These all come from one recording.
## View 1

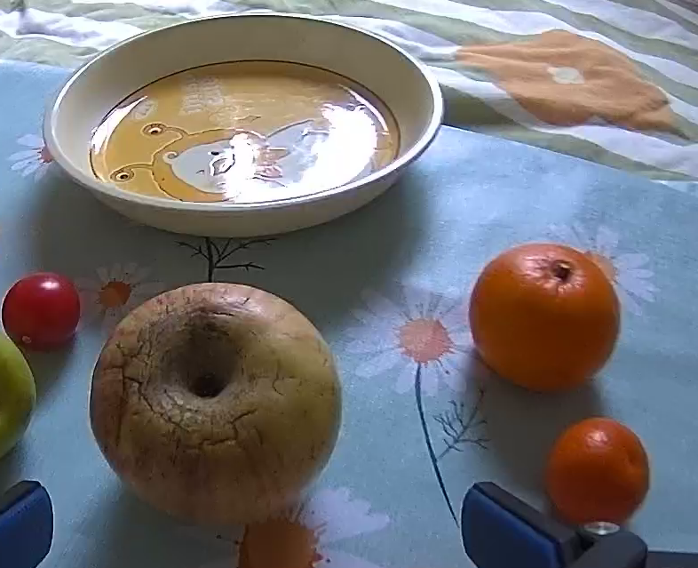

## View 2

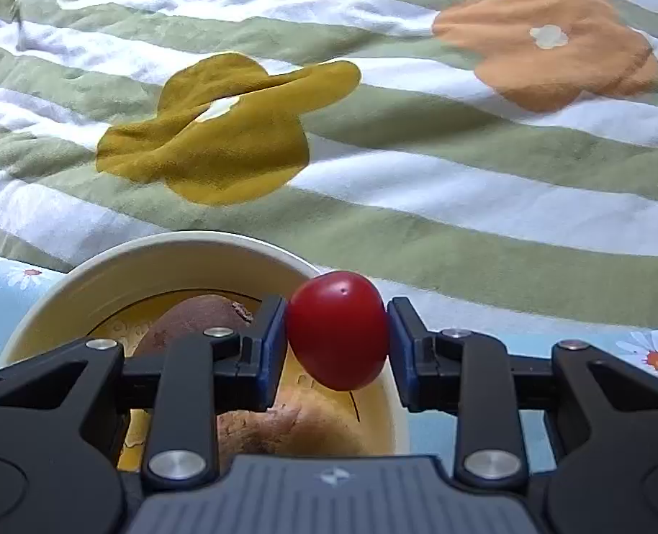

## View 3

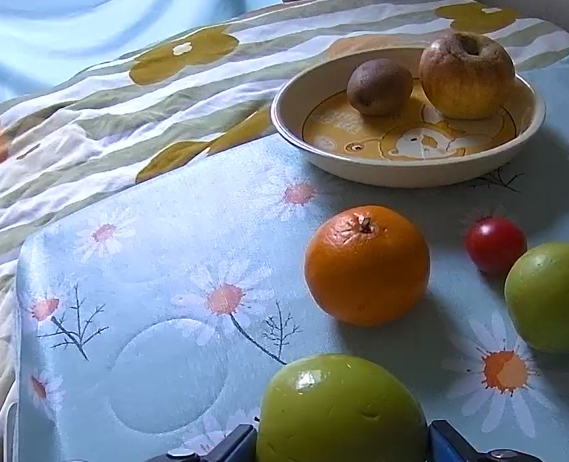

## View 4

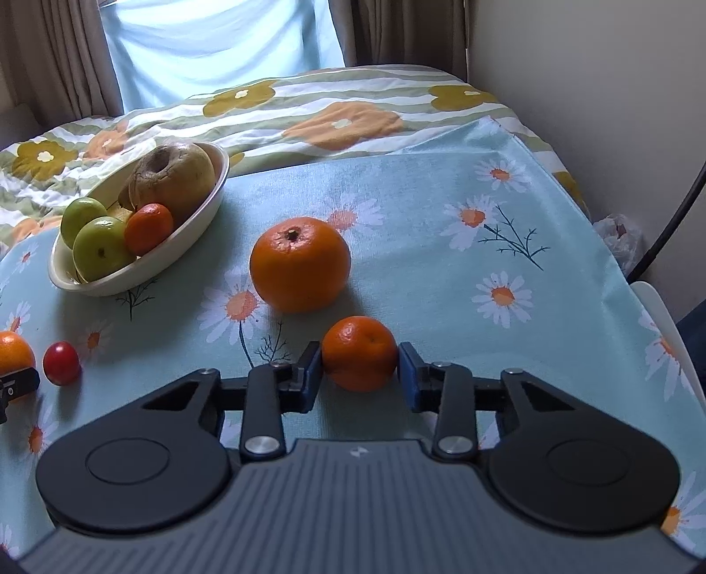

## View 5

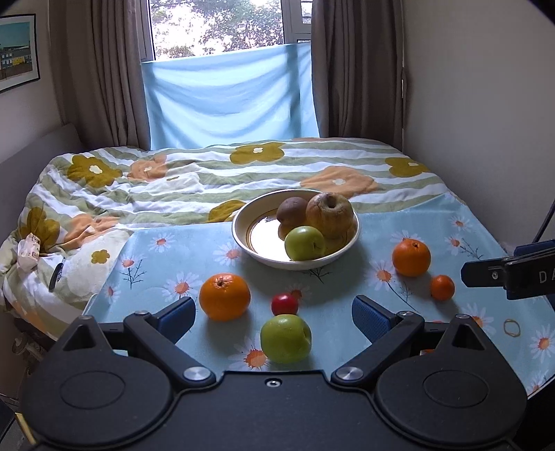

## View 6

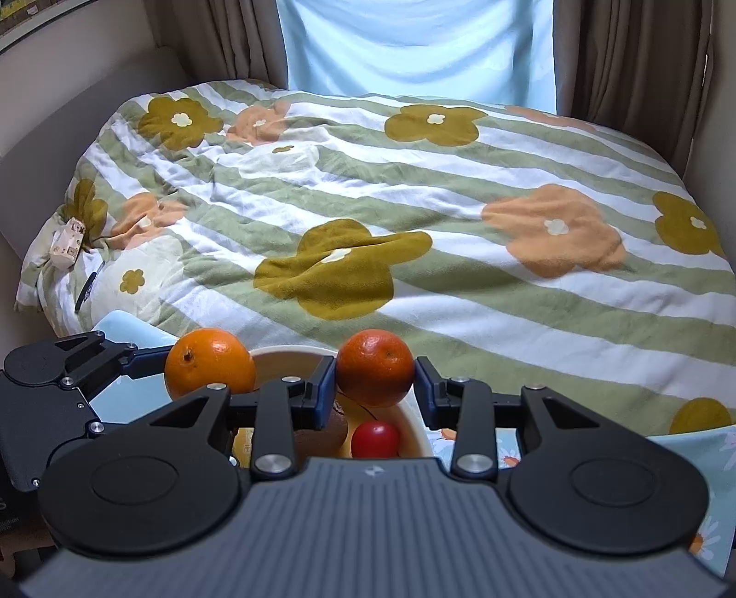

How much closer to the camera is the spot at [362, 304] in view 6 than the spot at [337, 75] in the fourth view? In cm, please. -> 46.7 cm
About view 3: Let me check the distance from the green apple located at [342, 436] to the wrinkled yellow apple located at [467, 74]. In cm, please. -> 28.5 cm
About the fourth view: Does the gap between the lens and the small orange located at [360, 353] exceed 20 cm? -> No
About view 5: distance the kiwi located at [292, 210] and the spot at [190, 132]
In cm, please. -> 147.0 cm
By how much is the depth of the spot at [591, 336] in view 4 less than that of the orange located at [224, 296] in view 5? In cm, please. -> 12.3 cm
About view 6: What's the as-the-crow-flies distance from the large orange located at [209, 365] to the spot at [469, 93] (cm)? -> 136.4 cm
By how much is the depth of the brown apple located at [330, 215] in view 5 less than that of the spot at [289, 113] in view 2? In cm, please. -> 17.9 cm
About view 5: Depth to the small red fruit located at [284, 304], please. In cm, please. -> 29.4 cm
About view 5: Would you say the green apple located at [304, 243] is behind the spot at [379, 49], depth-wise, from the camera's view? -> No
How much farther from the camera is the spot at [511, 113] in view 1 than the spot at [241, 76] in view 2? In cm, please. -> 11.0 cm
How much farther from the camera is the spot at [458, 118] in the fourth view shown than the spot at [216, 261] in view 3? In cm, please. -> 41.0 cm
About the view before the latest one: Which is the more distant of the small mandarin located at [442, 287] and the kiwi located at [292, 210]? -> The kiwi
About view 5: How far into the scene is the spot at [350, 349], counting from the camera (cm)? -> 26.3 cm
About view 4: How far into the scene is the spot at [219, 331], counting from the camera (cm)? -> 18.9 cm
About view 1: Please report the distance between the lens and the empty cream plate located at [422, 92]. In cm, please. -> 34.0 cm
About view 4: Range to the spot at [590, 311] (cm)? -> 17.2 cm
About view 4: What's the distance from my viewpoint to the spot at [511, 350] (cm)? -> 16.6 cm
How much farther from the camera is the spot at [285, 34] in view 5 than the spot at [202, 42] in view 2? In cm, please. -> 57.0 cm
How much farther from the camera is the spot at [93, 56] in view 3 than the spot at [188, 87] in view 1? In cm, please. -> 109.6 cm
